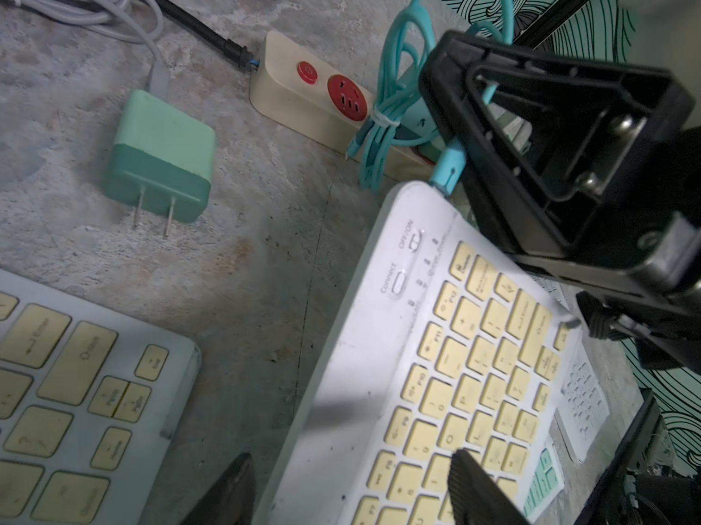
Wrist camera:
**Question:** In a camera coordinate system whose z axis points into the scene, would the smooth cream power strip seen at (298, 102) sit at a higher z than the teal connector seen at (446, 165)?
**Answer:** yes

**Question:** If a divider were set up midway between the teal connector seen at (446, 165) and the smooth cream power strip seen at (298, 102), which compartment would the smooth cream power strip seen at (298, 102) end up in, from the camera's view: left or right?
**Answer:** left

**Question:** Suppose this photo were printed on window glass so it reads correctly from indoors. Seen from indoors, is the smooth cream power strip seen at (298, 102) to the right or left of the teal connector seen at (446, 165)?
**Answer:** left

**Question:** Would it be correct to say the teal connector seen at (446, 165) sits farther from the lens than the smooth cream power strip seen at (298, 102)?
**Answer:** no

